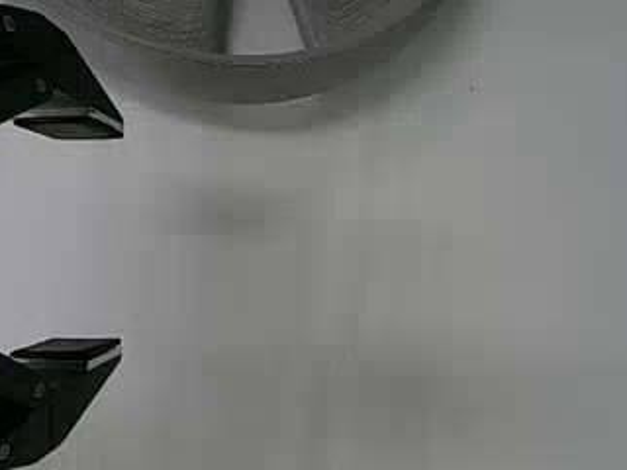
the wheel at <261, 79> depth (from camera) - 0.200 meters
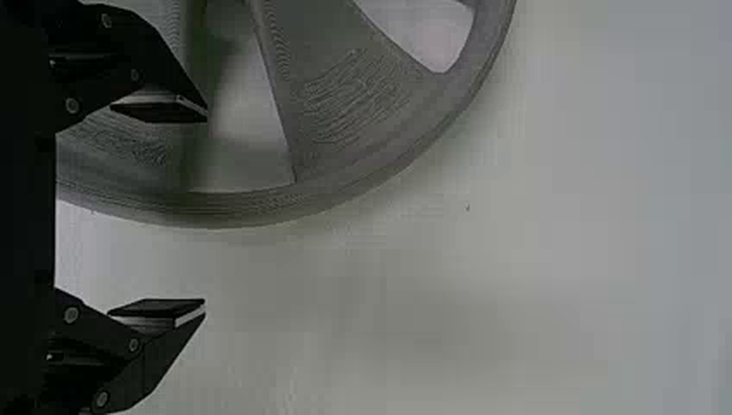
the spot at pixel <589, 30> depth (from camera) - 0.239 meters
